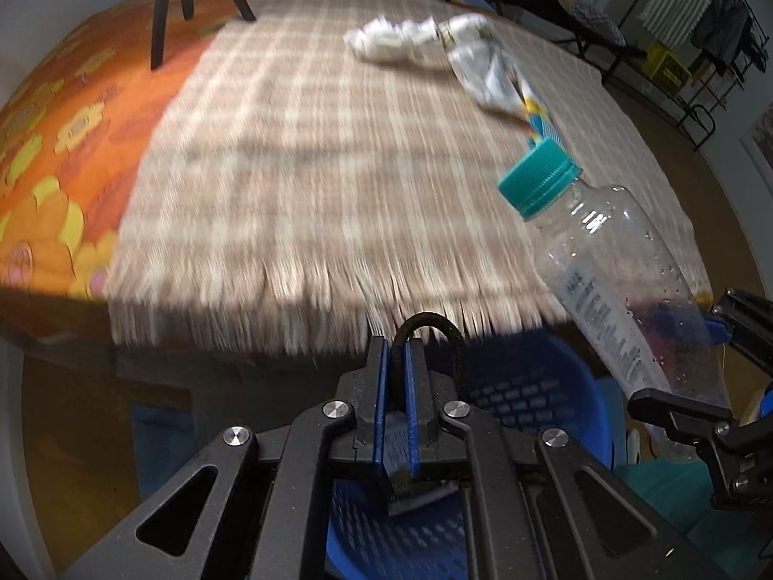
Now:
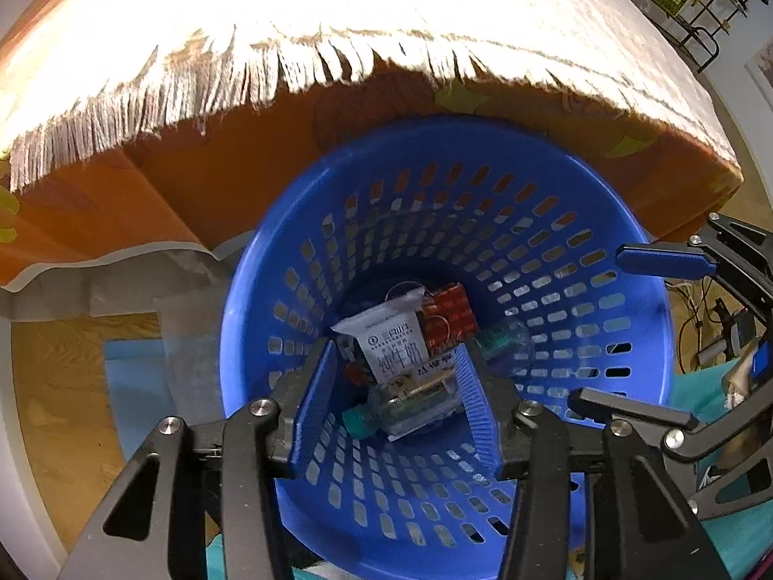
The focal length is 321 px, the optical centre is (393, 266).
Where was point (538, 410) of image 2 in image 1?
on the gripper
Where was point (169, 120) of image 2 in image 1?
[288, 351]
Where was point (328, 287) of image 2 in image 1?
hidden
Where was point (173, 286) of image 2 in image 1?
[206, 372]
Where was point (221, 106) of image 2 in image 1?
[329, 352]
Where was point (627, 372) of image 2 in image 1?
hidden
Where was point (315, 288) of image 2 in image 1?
hidden
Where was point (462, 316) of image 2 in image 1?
hidden
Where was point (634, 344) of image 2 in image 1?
hidden
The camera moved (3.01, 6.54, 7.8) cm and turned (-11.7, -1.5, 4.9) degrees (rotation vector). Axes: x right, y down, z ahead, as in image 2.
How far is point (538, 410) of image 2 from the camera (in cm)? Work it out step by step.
In image 1: it moves with the camera, so can't triangulate
Depth by eye ≈ 7.4 cm
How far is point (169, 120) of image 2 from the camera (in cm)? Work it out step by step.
In image 1: (288, 351)
Lens distortion: too large to triangulate
Depth by eye ≈ 8.2 cm
